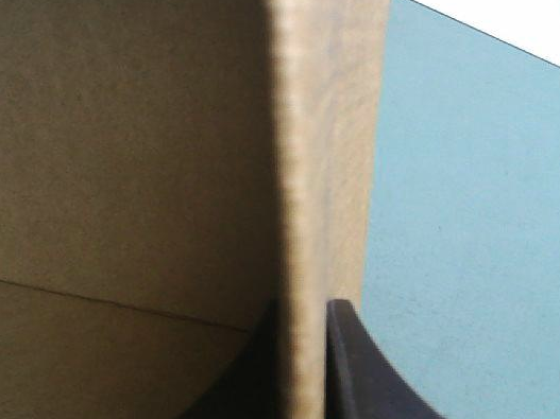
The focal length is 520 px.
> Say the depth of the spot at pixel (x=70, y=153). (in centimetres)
17.5
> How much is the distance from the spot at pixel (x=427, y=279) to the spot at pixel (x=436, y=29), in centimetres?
24.6
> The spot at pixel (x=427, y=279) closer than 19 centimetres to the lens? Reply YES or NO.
NO.
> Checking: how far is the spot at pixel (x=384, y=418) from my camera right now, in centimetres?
7.4
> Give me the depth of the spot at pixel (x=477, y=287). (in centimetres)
41.3
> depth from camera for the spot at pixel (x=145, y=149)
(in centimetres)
17.2
